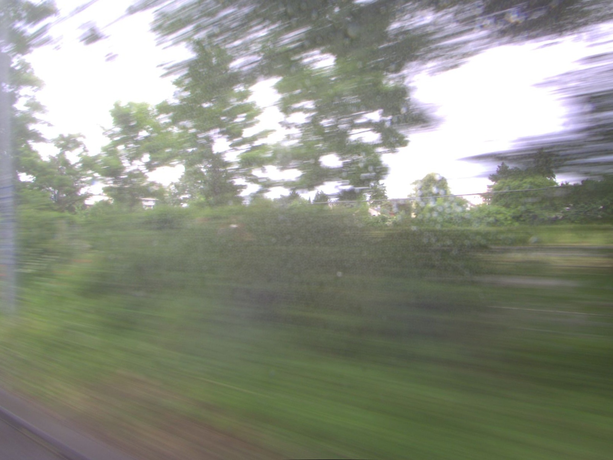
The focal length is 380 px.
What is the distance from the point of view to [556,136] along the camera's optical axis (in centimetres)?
234

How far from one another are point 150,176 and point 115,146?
15.5 ft

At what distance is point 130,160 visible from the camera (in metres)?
22.7

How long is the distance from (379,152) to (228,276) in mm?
1923

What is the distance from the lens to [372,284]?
9.33 feet

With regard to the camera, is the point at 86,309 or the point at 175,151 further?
the point at 175,151

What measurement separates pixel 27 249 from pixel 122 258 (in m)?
3.68

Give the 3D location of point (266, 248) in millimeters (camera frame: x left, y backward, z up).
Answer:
(393, -3782, -178)

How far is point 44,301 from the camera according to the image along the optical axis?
4998mm

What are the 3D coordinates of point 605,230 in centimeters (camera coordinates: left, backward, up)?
(-202, -243, 0)

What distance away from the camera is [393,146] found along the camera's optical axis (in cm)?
266

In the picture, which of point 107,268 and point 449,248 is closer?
point 449,248

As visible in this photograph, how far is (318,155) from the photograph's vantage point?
13.5 m

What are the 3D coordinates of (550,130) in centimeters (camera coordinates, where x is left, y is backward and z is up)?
(-151, -226, 59)

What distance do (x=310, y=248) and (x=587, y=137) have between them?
86.9 inches

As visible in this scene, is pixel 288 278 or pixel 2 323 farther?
pixel 2 323

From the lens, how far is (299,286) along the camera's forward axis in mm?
2967

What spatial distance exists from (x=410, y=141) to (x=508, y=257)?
123cm

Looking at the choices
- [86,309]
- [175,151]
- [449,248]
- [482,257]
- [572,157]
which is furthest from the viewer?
[175,151]

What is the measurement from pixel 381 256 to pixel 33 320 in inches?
190

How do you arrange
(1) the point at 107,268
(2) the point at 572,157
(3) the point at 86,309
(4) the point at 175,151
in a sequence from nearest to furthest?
(2) the point at 572,157 < (3) the point at 86,309 < (1) the point at 107,268 < (4) the point at 175,151

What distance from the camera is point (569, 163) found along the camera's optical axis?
7.81ft

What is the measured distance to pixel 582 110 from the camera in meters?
2.35
